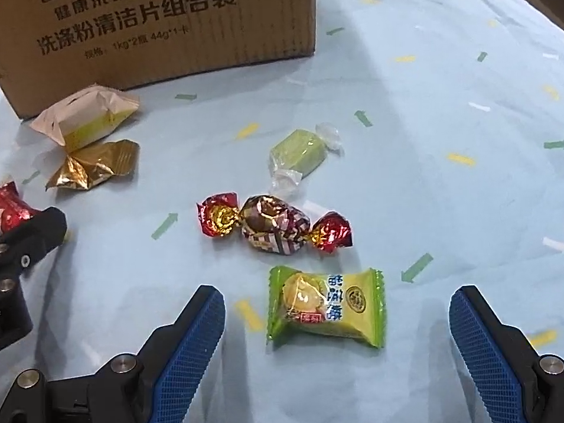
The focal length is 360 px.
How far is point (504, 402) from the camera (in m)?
0.071
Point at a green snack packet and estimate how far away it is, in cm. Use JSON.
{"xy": [325, 308], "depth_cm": 11.6}
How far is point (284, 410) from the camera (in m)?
0.106
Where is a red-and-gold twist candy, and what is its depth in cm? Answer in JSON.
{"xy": [276, 231], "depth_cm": 13.3}
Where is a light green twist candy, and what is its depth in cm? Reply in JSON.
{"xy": [303, 151], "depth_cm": 16.8}
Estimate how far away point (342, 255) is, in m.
0.144
